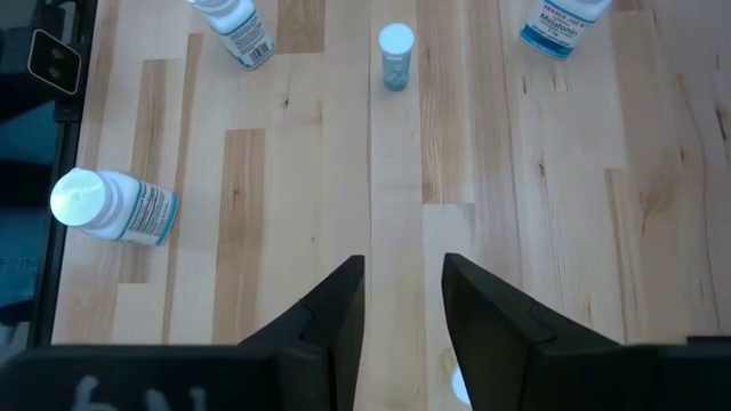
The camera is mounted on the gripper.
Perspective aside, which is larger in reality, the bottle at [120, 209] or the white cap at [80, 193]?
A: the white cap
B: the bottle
B
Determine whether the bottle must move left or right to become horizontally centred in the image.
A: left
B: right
B
